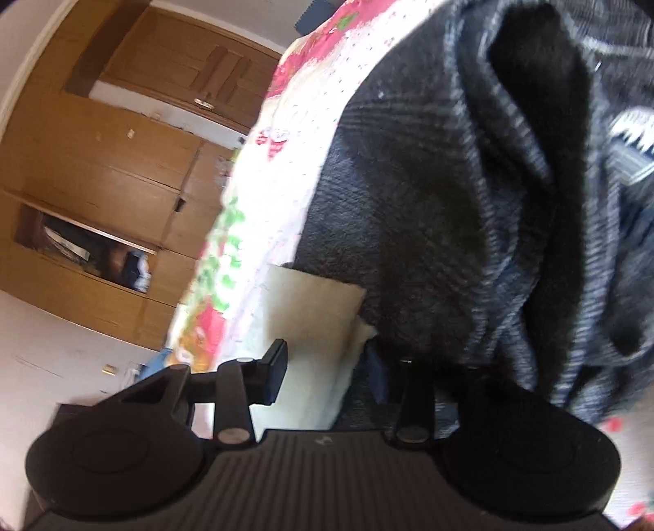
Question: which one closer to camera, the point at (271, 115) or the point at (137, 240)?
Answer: The point at (271, 115).

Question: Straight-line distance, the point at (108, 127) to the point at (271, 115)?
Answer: ~1.77 metres

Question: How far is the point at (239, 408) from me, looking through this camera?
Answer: Looks like 0.07 metres.

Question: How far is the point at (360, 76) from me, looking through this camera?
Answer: Maybe 0.27 metres.

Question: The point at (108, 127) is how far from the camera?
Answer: Approximately 1.56 metres.

